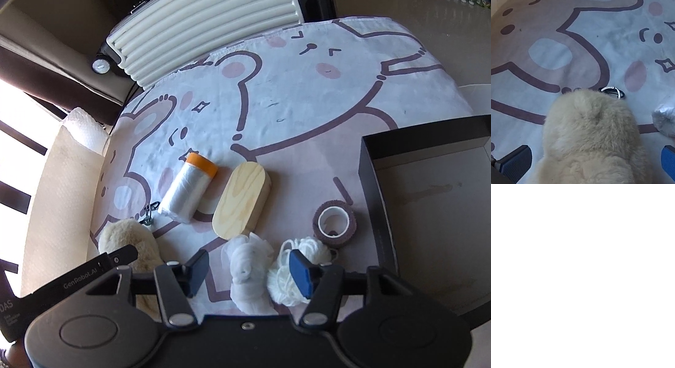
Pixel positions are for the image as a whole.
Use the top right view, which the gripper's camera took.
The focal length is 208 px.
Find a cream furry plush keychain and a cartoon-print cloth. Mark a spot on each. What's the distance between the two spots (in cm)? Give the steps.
Cream furry plush keychain: at (591, 146), depth ≈ 14.6 cm
Cartoon-print cloth: at (597, 30), depth ≈ 30.3 cm
Difference in the image plane ≈ 14.0 cm
Depth difference = 30.3 - 14.6 = 15.7 cm
Total distance = √(difference in the image plane² + depth difference²) = √(14.0² + 15.7²) = 21.0 cm
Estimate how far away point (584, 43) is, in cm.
28.7
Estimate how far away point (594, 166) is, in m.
0.137
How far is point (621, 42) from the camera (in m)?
0.295
